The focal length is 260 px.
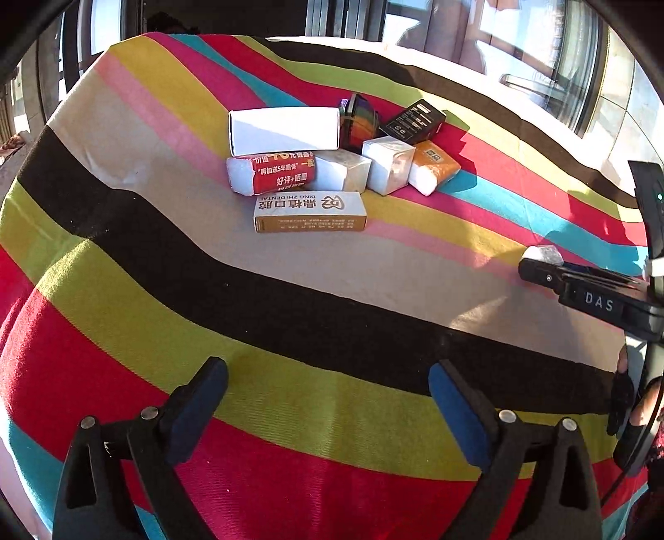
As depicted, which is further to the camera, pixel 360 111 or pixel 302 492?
pixel 360 111

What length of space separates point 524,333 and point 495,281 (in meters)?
0.05

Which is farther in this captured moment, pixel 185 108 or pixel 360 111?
pixel 360 111

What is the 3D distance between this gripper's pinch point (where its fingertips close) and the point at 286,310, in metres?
0.03

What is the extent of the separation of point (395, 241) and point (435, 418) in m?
0.12

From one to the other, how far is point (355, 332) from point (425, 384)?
0.153 feet

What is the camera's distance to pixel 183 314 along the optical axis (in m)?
0.12

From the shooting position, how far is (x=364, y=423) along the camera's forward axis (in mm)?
104

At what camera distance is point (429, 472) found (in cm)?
9.0

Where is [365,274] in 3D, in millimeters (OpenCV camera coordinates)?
(23, -8, 159)

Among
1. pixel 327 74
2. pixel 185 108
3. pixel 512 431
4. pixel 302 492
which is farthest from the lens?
pixel 327 74

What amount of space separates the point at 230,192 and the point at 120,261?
10.0 centimetres

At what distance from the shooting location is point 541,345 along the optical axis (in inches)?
5.32

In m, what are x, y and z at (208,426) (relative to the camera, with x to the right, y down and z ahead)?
(-0.055, 0.063, 0.094)

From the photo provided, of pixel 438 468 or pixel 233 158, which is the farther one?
pixel 233 158

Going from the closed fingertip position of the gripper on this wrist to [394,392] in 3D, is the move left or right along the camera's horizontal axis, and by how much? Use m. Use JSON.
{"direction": "right", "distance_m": 0.032}

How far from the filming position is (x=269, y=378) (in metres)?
0.11

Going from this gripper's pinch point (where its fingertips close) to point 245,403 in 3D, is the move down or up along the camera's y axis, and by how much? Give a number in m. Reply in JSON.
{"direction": "down", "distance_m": 0.019}

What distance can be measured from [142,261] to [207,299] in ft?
0.15

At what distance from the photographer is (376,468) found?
91 millimetres

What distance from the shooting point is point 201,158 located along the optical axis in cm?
16.6

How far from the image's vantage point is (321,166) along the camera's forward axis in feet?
0.61

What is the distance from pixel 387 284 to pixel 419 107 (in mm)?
230

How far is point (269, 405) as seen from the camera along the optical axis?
0.346 feet

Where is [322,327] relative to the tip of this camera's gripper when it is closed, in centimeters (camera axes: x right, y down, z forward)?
(-0.3, -1.4, 0.3)

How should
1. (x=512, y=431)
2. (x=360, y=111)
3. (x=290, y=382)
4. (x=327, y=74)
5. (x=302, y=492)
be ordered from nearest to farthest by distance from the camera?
(x=512, y=431), (x=302, y=492), (x=290, y=382), (x=360, y=111), (x=327, y=74)

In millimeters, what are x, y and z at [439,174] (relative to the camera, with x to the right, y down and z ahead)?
(109, -110, 217)
